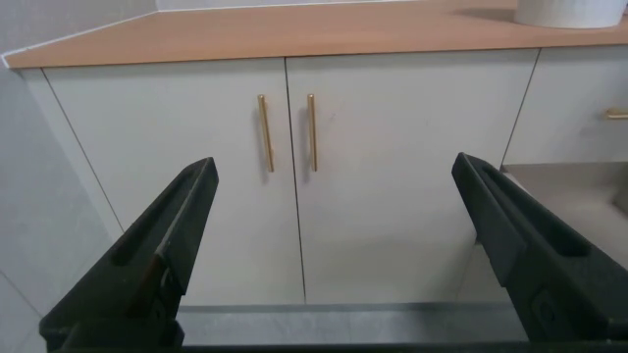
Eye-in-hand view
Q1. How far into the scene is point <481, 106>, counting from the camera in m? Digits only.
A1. 0.549

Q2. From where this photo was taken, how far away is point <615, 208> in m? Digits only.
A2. 0.727

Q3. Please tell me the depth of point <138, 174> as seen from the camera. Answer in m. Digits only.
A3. 0.621

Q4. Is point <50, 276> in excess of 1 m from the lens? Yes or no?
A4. No

